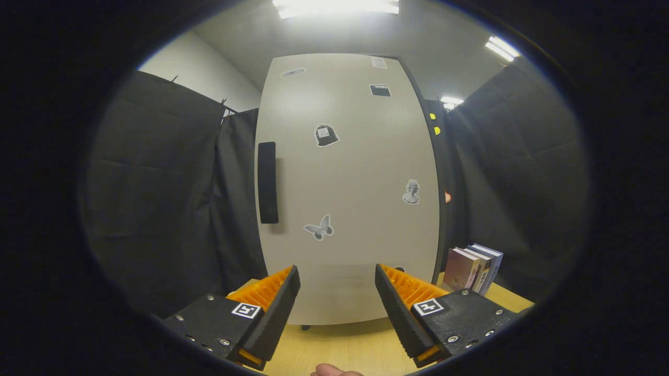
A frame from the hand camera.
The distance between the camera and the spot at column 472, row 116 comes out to 81.6 cm.
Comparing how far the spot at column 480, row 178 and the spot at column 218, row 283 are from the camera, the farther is the spot at column 480, row 178.
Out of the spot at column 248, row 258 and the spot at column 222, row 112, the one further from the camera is the spot at column 222, row 112.
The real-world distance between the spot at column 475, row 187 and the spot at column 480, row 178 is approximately 7.7 cm.
